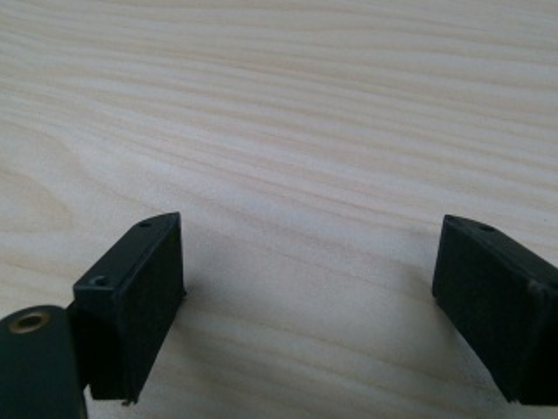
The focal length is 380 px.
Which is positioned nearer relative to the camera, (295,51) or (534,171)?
(534,171)

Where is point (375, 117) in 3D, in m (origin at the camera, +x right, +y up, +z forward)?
(0.035, 0.033, 0.137)

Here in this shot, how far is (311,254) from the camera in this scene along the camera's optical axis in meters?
0.11

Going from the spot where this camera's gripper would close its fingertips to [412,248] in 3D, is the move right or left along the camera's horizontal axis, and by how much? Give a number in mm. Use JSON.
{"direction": "right", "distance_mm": 32}

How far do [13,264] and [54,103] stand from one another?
0.211ft

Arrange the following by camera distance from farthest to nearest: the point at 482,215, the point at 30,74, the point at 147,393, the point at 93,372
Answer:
the point at 30,74 > the point at 482,215 > the point at 147,393 > the point at 93,372

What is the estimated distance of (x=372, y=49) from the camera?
0.513ft

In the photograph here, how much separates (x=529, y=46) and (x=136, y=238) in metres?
0.17

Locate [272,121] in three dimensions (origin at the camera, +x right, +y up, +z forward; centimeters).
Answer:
(-0.2, 3.2, 13.6)

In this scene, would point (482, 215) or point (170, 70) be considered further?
point (170, 70)

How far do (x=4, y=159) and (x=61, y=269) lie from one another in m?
0.05

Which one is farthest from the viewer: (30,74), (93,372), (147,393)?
(30,74)

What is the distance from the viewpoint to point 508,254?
71 millimetres

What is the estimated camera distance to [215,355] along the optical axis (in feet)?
0.31

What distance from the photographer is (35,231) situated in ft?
0.37

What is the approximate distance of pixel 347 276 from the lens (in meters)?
0.11

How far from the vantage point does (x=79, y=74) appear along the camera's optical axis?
147 mm

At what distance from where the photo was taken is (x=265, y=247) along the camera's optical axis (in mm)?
111

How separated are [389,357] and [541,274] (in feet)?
0.15

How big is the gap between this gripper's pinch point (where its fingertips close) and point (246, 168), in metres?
0.03

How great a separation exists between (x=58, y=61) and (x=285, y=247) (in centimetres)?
12.2

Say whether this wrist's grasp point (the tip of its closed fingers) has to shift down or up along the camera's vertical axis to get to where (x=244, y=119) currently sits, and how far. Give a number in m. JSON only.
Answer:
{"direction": "up", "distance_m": 0.039}

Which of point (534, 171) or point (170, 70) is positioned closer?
point (534, 171)

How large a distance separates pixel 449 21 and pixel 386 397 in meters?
0.16

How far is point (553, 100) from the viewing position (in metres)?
0.14

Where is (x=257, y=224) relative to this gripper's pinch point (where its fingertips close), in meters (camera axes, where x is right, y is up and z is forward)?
(-0.013, 0.002, 0.002)

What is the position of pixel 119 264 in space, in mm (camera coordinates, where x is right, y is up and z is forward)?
(-27, -9, 63)
